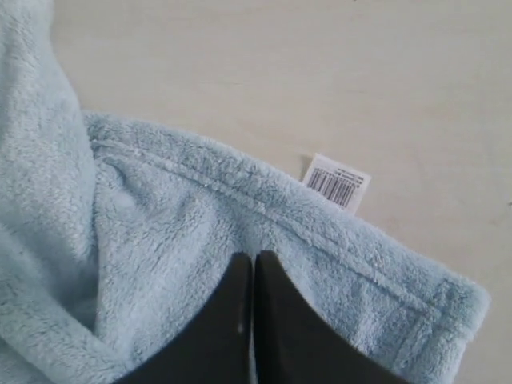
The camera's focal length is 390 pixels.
**Question:** Would you mind estimating how wide the white barcode label is?
**Answer:** 1.9 cm

**Question:** Looking at this picture, how long is the white barcode label?
**Answer:** 3.0 cm

**Question:** Let me check the distance from the table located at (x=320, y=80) to the towel located at (x=161, y=232).
**Answer:** 11.7 cm

**Question:** So how far away from us is the table in this picture?
**Answer:** 21.5 cm

